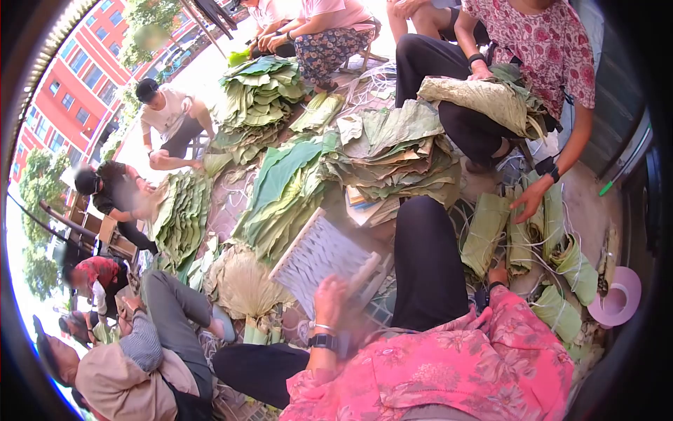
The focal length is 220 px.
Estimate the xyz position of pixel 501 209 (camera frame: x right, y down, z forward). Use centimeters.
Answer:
(58.5, 2.6, 56.9)

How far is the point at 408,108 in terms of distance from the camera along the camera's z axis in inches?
23.57

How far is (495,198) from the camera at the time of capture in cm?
58.6

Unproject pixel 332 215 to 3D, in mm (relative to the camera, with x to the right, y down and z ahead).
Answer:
(4, 48, 774)

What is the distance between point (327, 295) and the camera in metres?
0.48

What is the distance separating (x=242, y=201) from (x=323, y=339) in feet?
2.93

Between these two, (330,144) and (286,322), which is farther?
(286,322)

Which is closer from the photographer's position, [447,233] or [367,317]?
[447,233]

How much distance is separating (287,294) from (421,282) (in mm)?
585

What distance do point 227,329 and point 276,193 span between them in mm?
639

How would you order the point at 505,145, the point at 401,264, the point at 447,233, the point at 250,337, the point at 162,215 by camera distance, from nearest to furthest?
the point at 447,233, the point at 401,264, the point at 505,145, the point at 250,337, the point at 162,215

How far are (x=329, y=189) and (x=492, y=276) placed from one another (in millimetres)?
618

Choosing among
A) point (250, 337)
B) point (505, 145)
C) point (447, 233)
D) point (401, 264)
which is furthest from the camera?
point (250, 337)

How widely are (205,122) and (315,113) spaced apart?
2.802 ft

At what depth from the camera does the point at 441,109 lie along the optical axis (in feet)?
1.45

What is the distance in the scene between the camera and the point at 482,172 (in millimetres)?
695

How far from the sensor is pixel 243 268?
2.758 ft

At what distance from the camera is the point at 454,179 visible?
1.874ft

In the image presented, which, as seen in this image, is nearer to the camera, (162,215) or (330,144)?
(330,144)

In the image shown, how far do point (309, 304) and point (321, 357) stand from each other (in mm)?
202

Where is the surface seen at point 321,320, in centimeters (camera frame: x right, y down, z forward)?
(-2.2, 27.0, 44.0)

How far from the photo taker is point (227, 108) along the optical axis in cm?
109.0

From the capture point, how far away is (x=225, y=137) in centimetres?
115.1
